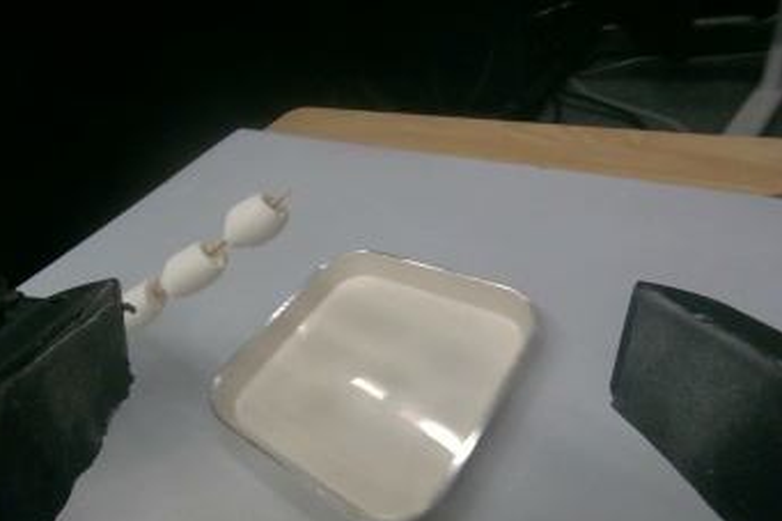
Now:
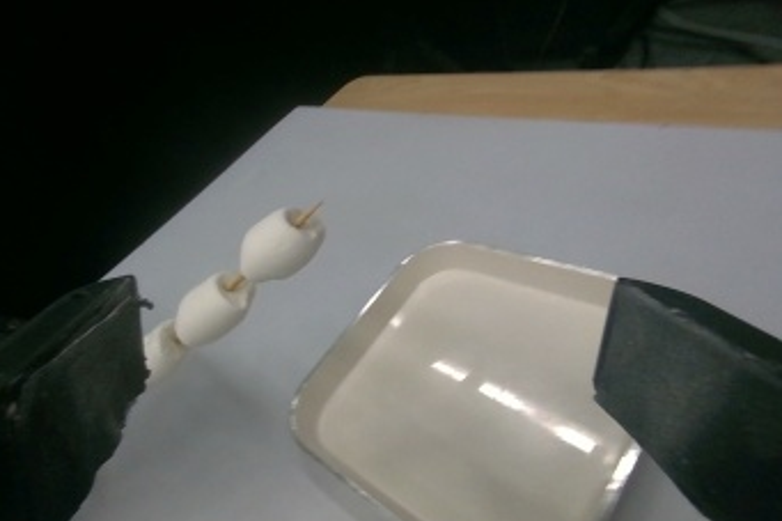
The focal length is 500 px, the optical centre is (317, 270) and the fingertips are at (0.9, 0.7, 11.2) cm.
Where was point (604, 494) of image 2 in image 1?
[450, 466]
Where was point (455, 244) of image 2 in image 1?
[367, 253]
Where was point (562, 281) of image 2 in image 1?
[454, 287]
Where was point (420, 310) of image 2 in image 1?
[332, 310]
